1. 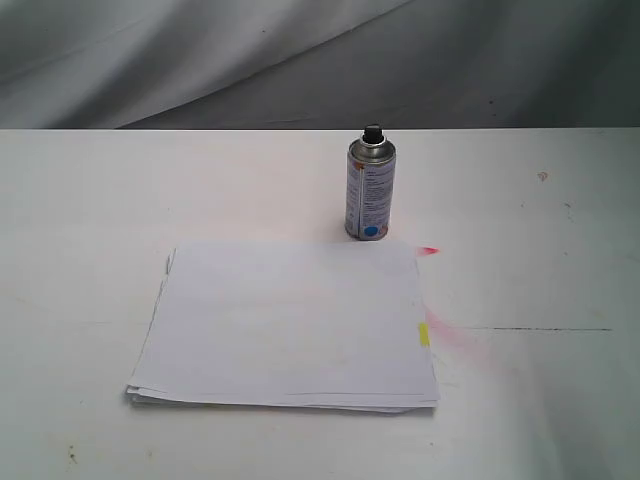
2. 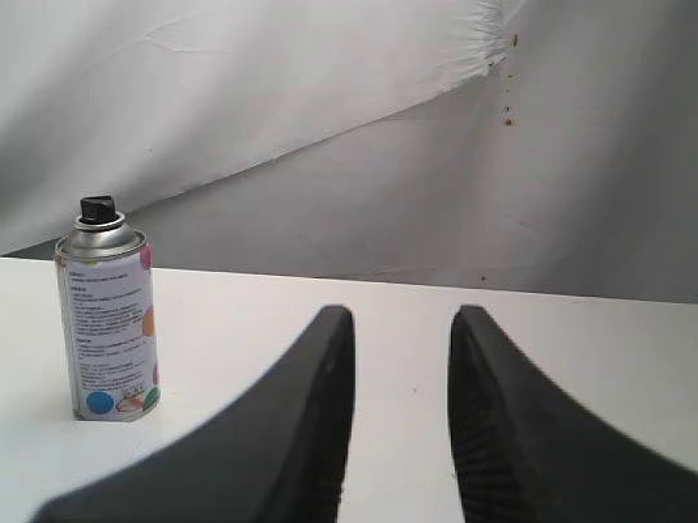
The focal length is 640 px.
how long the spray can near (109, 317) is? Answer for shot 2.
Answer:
0.163m
